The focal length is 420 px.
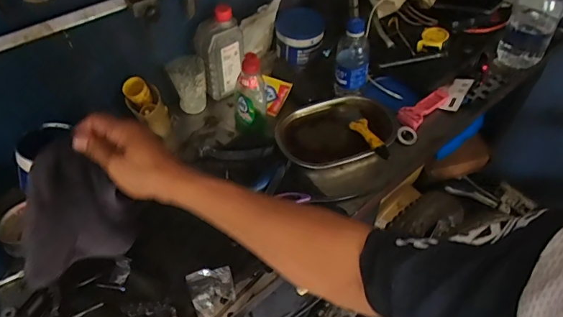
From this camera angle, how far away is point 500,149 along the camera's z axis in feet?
3.887

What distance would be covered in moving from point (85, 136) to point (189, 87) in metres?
0.323

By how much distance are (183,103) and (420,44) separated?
48.8 cm

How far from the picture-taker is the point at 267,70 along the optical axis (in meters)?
0.933

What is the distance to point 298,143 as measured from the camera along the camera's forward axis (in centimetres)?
77.8

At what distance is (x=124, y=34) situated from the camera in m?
0.670

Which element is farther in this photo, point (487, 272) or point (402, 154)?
point (402, 154)

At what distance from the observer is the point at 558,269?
0.756ft

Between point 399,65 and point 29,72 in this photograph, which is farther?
point 399,65

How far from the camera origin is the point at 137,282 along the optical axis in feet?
1.999

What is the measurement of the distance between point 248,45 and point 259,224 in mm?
553

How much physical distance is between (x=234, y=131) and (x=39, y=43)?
34.9 cm

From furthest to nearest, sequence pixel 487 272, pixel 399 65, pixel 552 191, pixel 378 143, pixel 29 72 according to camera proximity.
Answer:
pixel 552 191, pixel 399 65, pixel 378 143, pixel 29 72, pixel 487 272

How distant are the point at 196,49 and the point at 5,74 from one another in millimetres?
315

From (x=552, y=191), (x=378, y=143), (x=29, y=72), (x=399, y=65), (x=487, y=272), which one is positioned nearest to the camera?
(x=487, y=272)

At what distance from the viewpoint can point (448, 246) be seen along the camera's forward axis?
330mm

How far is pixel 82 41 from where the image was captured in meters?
0.625

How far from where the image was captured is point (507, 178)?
4.170 ft

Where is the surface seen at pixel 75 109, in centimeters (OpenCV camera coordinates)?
(-33.3, -7.9, 67.5)

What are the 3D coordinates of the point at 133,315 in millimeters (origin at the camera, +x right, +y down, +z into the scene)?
(-204, 217, 580)

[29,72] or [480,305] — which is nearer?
[480,305]

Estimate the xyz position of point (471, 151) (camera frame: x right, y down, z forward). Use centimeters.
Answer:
(52.8, -2.0, 117.9)

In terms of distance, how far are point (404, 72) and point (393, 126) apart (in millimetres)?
121
